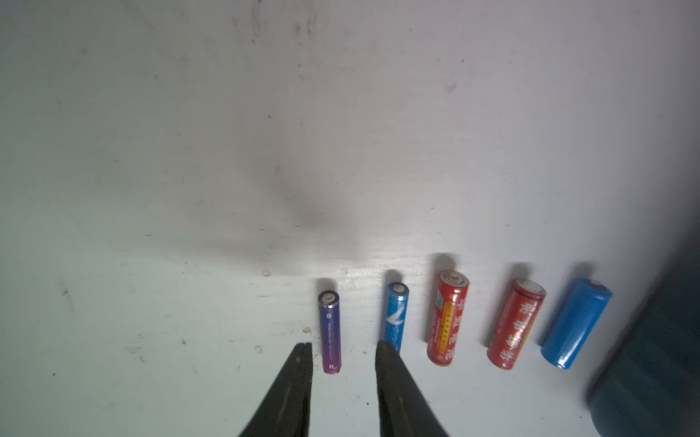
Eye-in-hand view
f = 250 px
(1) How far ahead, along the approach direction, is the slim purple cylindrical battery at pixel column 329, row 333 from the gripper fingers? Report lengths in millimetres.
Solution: About 18 millimetres along the axis.
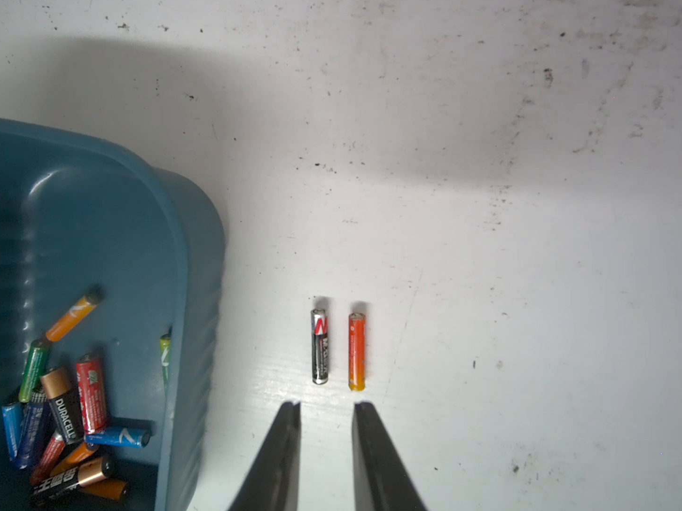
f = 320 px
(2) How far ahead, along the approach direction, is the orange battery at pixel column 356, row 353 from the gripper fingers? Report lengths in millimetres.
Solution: About 77 millimetres along the axis.
